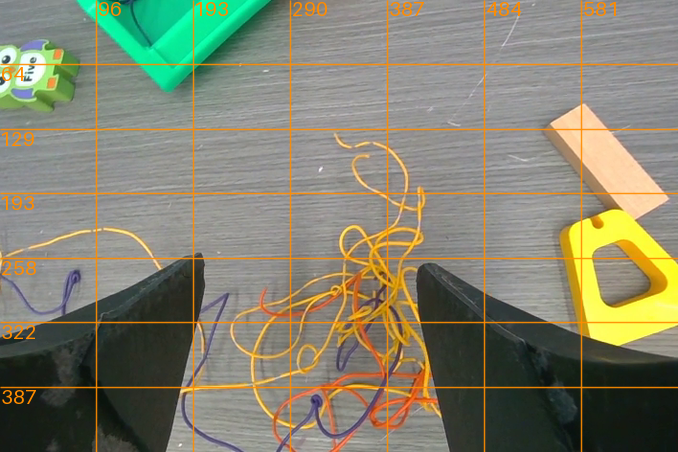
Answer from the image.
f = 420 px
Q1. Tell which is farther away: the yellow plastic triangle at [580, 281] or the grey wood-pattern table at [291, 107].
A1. grey wood-pattern table

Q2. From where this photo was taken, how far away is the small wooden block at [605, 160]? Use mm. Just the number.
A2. 248

